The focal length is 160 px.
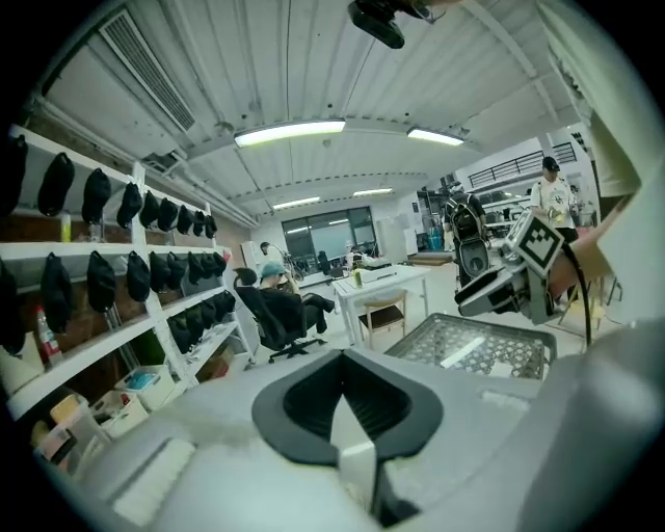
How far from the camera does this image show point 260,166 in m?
2.303

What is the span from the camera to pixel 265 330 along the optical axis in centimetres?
131.2

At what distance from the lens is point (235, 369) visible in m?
1.241

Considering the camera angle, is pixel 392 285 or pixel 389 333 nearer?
pixel 392 285

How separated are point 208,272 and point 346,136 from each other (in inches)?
102.50

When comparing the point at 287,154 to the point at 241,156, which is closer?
the point at 241,156

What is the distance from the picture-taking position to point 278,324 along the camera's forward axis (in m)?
1.289

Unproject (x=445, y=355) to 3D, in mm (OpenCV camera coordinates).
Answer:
(428, 329, 501)

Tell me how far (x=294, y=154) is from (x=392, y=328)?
302.9 cm

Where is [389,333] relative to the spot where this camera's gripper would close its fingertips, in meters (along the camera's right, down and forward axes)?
(0.606, 0.654, 1.602)

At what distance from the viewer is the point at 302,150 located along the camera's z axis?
2142 mm

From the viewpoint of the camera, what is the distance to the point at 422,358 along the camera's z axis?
1.727 feet

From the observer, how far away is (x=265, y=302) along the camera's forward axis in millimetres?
1205

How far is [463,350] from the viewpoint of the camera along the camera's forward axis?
0.488 meters

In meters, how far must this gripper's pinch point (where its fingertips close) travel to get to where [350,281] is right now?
1.313

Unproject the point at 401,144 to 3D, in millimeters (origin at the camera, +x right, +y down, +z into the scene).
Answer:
(1177, -2312, 2250)

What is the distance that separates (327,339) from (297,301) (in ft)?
2.534

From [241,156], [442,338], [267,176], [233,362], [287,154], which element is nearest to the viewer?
[442,338]

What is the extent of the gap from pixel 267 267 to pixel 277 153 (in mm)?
2073

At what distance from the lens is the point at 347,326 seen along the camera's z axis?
1704 millimetres

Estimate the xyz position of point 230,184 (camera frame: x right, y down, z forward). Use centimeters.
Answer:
(-212.8, -177.0, 254.3)

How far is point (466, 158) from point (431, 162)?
0.839 meters

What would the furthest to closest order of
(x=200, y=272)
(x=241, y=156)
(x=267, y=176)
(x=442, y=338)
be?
(x=267, y=176), (x=241, y=156), (x=200, y=272), (x=442, y=338)

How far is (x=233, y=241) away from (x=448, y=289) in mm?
4567

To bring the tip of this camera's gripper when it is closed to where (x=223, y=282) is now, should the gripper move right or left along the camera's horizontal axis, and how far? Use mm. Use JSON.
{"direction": "left", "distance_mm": 1203}

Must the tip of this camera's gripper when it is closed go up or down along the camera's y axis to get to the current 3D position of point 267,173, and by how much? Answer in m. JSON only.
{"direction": "up", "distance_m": 1.968}

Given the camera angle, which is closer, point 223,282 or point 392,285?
point 392,285
